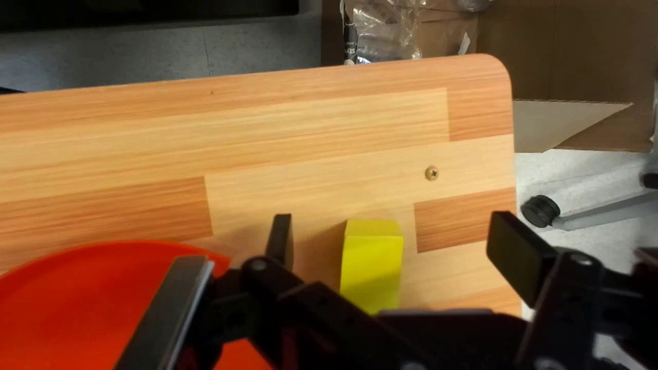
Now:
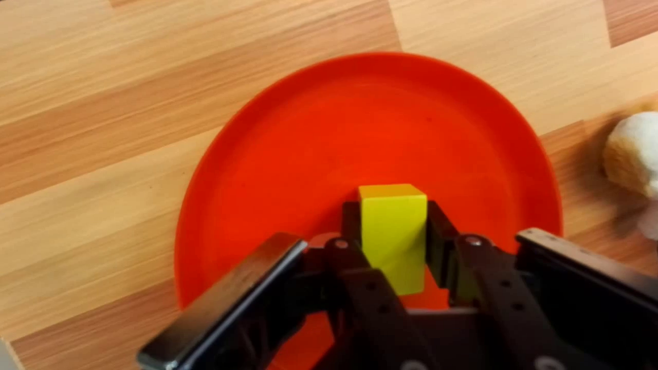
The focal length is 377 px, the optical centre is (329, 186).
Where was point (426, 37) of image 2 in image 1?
[231, 216]
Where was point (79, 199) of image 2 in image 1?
out of view
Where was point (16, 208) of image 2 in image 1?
out of view
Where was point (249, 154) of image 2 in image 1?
[17, 300]
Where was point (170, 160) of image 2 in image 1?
out of view
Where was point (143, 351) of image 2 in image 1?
on the gripper
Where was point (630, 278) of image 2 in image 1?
on the gripper
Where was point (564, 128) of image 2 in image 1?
hidden
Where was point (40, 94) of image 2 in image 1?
out of view
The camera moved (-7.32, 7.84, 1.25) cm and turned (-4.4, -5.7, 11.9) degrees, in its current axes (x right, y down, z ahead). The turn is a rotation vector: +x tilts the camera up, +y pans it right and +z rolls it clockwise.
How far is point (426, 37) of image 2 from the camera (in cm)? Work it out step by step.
Match in image 1: (231, 216)
Lens distortion: small
Without the rotation = (231, 216) rotated by (4.4, 5.7, -11.9) degrees = (275, 202)
Disparity in y = 202 - 37 = 165 px
Pixels from centre = 202 - 186 = 16 px
Depth = (focal length × move down - pixels from centre × move ahead) / disparity = (377 × 7.84 - 16 × 1.25) / 165 = (2955.68 - 20) / 165 = 2935.68 / 165 = 17.8 cm
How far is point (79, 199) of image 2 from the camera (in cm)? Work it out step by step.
Match in image 1: out of view, so can't triangulate
Depth ≈ 16.8 cm
